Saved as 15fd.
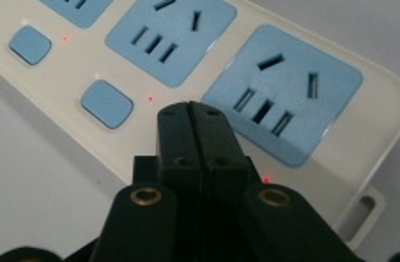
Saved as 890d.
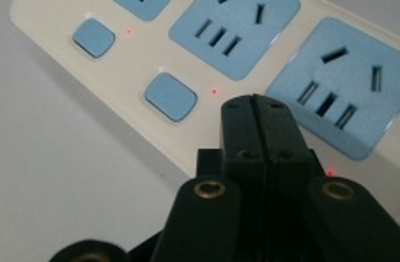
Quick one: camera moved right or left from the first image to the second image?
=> left
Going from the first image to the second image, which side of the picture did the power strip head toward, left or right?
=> right
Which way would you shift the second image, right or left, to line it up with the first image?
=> left
